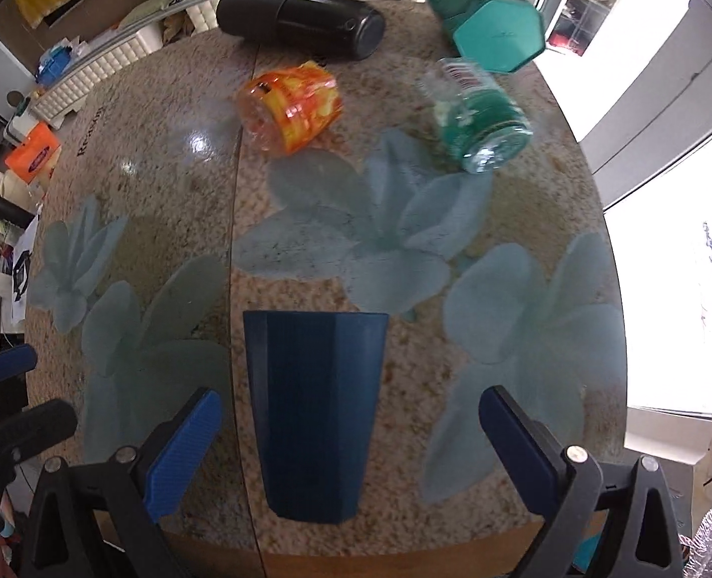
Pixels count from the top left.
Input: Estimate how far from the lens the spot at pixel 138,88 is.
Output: 10.3 in
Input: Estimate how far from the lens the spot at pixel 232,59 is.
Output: 10.2 in
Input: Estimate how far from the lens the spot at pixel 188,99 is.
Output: 9.8 in
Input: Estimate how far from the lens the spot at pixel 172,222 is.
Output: 8.7 in
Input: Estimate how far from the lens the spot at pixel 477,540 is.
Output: 6.5 in
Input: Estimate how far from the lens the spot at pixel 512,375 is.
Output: 7.5 in
